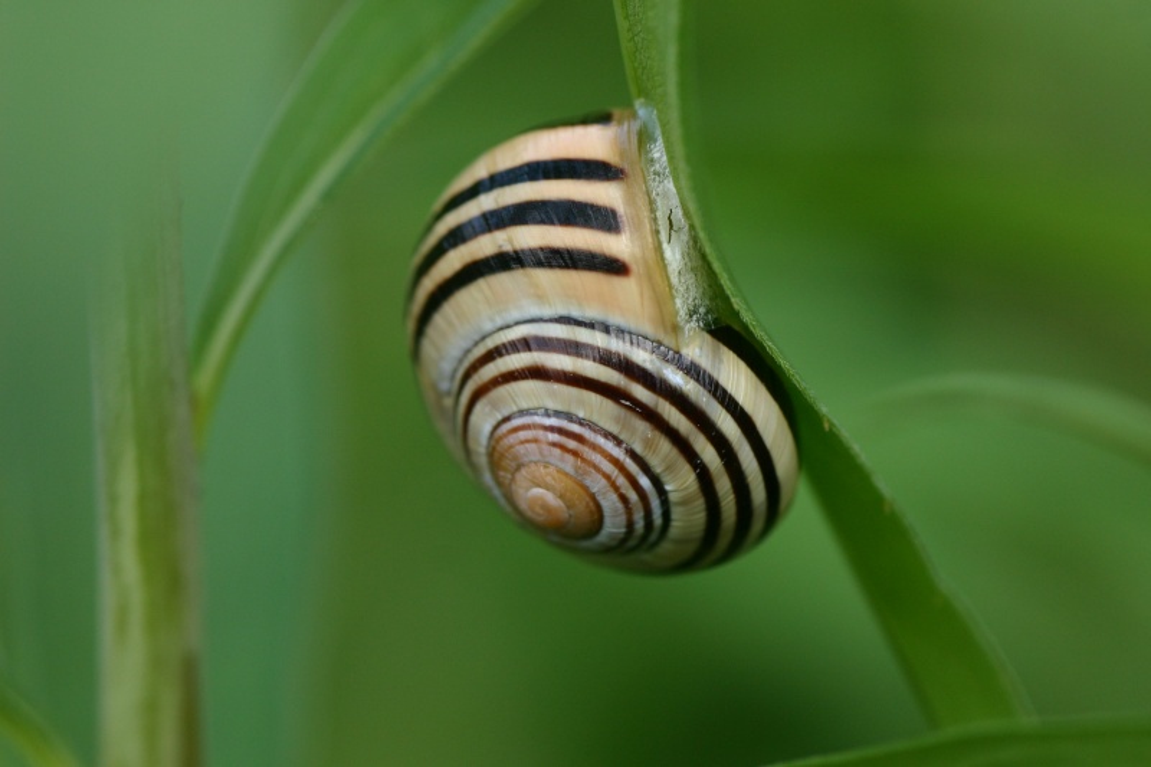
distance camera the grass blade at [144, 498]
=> 2.9 inches
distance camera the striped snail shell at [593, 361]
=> 3.1 inches
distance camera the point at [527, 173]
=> 3.2 inches
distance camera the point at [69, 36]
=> 3.6 inches
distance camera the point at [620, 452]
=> 3.2 inches
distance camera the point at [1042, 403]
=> 3.3 inches
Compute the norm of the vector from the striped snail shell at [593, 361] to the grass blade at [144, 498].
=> 0.8 inches
